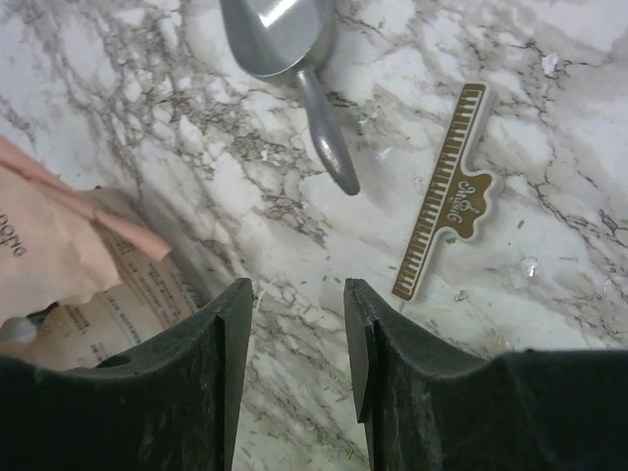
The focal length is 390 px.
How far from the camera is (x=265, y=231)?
318mm

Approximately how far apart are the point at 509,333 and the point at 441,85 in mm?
166

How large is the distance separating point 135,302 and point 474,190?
0.785 feet

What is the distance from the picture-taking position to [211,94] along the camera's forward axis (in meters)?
0.34

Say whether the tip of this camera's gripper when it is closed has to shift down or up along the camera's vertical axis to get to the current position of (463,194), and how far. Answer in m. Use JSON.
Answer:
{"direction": "up", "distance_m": 0.044}

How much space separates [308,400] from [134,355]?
0.25m

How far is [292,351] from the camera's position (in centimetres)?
31.0

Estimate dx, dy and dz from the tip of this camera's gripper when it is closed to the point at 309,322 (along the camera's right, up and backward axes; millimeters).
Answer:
(2, -48, -154)

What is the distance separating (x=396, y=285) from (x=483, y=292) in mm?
55

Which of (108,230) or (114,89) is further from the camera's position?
(114,89)

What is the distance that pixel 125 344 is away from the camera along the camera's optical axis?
10.32 inches

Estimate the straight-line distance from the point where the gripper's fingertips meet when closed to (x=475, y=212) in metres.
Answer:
0.14

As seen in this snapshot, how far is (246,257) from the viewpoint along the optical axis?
12.86 inches

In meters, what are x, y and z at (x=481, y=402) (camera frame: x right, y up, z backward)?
(0.017, -0.017, -0.040)

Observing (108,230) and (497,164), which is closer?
(497,164)

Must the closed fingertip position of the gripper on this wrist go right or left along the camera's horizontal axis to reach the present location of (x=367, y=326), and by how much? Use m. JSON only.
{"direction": "right", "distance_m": 0.019}

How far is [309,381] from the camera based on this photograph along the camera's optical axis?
0.999ft

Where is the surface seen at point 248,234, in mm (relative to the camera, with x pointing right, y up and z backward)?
(-56, 3, -325)

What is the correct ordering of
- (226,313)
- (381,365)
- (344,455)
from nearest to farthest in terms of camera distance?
(381,365), (226,313), (344,455)

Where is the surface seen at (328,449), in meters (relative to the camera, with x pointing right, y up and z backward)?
(0.010, -0.166, -0.300)

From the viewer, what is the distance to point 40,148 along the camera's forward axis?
0.45 metres

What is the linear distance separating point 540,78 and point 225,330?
0.24 meters

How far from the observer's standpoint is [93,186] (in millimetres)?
409

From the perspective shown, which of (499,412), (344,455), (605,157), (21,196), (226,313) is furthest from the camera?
(344,455)

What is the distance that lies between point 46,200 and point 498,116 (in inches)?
12.37

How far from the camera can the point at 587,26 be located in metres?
0.22

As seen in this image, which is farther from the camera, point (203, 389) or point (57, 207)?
point (57, 207)
